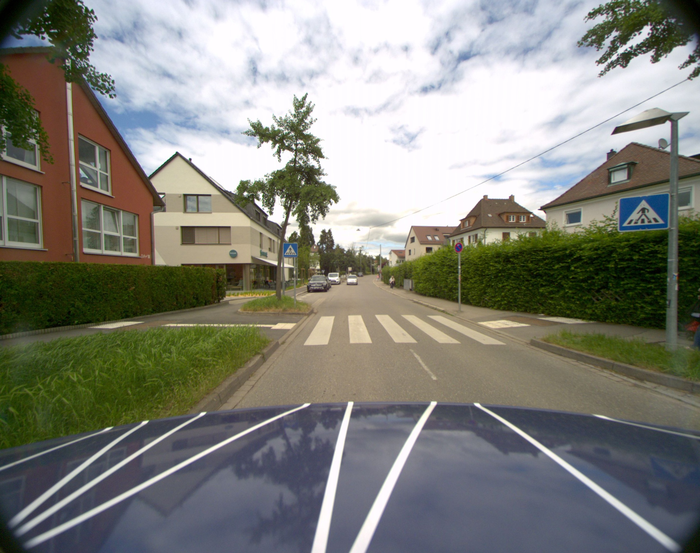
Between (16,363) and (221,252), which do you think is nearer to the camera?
(16,363)

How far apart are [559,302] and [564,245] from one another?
1836 mm

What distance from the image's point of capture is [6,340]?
594 cm

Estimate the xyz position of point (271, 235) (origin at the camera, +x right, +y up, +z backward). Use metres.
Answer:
(-10.21, 5.60, -31.37)

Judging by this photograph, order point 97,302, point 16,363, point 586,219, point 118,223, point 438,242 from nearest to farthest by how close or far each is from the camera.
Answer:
1. point 16,363
2. point 97,302
3. point 118,223
4. point 586,219
5. point 438,242

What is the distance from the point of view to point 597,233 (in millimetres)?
7441

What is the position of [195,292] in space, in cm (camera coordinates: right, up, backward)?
(-670, -57, -1054)

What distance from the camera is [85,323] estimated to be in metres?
7.01

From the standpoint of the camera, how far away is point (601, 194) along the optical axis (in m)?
19.2

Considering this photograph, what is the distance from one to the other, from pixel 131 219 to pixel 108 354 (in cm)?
1234

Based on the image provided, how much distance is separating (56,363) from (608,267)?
12.1 meters

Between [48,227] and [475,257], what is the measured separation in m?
16.6

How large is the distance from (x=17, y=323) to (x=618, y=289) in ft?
50.2

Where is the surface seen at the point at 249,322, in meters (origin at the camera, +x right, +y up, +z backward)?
(-3.63, -1.53, -8.73)

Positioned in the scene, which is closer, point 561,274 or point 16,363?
point 16,363

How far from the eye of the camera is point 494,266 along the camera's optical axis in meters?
10.0

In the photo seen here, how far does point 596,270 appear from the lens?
7070 millimetres

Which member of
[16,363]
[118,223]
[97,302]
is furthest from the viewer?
[118,223]

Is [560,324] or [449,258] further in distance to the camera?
[449,258]

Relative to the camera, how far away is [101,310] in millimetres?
7342

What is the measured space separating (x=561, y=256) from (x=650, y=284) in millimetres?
1945

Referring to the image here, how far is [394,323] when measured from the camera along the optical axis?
27.8 ft

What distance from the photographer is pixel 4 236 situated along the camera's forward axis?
7732 millimetres
